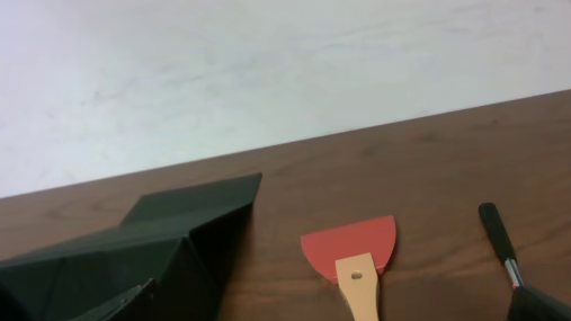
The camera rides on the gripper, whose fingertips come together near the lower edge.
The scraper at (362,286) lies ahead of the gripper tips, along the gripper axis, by 0.169 meters.
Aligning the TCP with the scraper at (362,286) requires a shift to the right.
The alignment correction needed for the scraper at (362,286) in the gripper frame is 0.025 meters to the right and 0.133 meters down.
